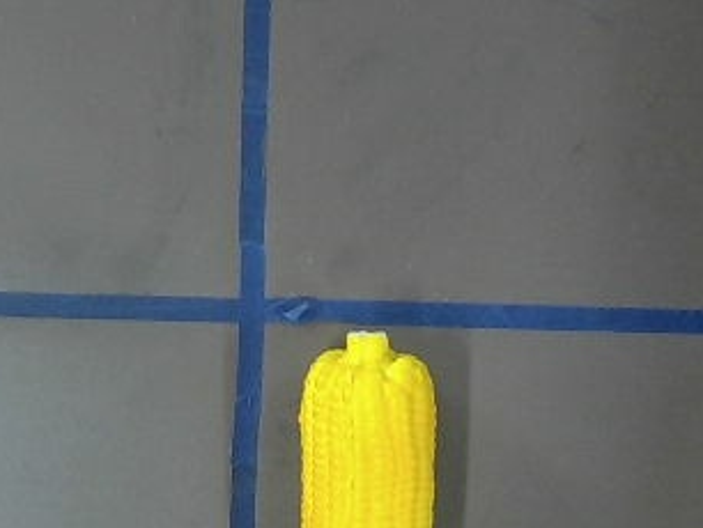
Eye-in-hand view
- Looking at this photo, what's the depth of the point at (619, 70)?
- 421 mm
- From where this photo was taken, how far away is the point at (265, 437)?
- 419 mm
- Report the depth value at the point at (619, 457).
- 434 mm
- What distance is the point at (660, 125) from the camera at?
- 425 mm
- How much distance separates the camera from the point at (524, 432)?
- 430 mm
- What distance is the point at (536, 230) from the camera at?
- 423 mm
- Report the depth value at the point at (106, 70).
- 401 mm
